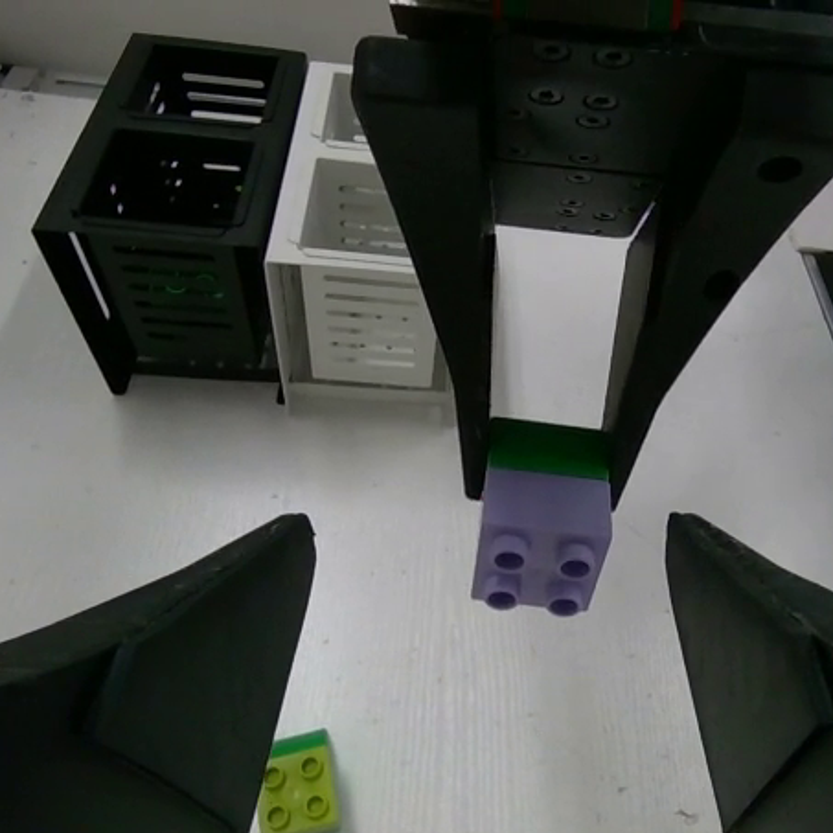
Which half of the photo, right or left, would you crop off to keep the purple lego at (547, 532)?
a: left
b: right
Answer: a
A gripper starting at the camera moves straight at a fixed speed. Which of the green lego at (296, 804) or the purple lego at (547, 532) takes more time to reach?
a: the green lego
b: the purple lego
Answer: a
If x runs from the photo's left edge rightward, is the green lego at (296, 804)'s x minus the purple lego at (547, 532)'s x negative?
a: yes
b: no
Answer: a
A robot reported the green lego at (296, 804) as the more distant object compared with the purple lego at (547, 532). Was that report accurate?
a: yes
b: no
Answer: a
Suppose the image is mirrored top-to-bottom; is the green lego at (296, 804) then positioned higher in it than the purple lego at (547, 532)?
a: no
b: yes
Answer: b
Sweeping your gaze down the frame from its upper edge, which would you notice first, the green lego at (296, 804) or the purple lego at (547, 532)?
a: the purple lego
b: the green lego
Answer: a
